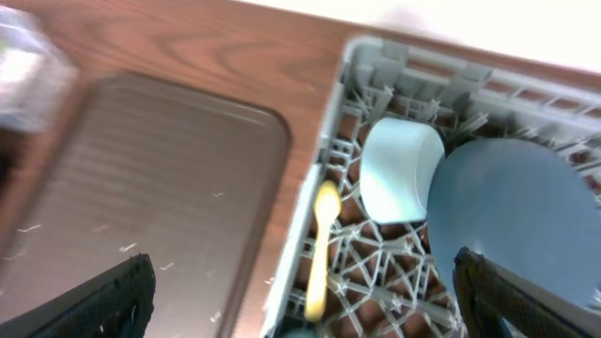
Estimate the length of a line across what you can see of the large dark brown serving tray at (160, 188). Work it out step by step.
Actual size ≈ 29.5 cm
Opposite edges: (40, 188), (255, 251)
Size in pixels = √((255 − 40)² + (251 − 188)²) = 224 px
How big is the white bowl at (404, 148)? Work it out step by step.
Actual size ≈ 10.4 cm
Opposite edges: (390, 222), (409, 122)
Size in pixels = √((409 − 390)² + (222 − 122)²) = 102 px
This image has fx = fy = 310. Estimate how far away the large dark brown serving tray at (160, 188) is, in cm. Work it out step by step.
Depth = focal length × actual size ÷ size in pixels = 310 × 29.5 ÷ 224 = 40.8 cm
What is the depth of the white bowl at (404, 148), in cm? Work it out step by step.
Depth = focal length × actual size ÷ size in pixels = 310 × 10.4 ÷ 102 = 31.6 cm
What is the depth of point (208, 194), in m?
0.40
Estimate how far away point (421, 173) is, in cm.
29.7
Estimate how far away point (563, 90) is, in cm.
33.2
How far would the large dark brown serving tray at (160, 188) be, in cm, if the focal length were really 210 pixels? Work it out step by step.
Depth = focal length × actual size ÷ size in pixels = 210 × 29.5 ÷ 224 = 27.7 cm
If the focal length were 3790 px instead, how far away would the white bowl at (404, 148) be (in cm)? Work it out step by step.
Depth = focal length × actual size ÷ size in pixels = 3790 × 10.4 ÷ 102 = 386.4 cm
